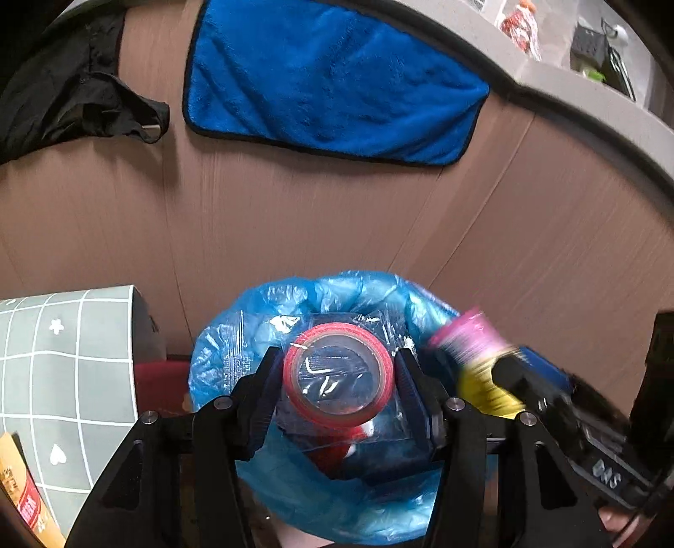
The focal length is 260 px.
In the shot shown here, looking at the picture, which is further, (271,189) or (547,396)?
(271,189)

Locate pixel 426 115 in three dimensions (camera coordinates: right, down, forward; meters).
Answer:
(0.104, -0.199, 0.244)

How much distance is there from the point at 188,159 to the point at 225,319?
7.87 inches

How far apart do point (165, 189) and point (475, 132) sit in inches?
16.25

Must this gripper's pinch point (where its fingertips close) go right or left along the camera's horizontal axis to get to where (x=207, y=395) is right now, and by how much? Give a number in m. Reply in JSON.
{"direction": "left", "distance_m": 0.076}

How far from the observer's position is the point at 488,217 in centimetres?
31.0

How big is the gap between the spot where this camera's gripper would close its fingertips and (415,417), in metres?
0.058

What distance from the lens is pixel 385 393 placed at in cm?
10.9

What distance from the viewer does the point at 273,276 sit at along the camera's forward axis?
1.302 feet

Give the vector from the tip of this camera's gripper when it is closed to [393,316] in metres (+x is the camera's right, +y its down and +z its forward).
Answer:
(0.056, -0.003, 0.125)

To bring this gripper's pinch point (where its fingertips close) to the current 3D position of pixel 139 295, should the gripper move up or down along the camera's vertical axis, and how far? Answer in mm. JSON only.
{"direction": "up", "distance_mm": 25}

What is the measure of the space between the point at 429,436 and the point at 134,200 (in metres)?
0.364

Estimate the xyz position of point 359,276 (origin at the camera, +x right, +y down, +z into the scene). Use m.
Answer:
(0.021, -0.009, 0.251)

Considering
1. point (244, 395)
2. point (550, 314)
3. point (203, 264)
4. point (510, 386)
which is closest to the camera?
point (244, 395)

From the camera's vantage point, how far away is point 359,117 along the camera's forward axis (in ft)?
0.782

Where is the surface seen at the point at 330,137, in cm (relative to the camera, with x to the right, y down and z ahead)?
(-0.7, -15.9, 24.7)

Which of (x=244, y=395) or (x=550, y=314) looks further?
(x=550, y=314)

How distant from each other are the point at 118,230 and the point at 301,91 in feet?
0.967

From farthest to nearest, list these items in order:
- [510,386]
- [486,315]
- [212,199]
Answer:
[486,315], [212,199], [510,386]

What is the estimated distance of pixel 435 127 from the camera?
10.11 inches

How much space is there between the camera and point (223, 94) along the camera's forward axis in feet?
0.599

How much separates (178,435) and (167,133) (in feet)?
0.936

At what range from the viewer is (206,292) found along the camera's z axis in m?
0.386

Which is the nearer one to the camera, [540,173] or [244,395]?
[244,395]

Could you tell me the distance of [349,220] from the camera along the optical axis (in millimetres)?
355

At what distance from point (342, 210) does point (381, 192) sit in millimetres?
58

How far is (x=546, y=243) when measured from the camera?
227mm
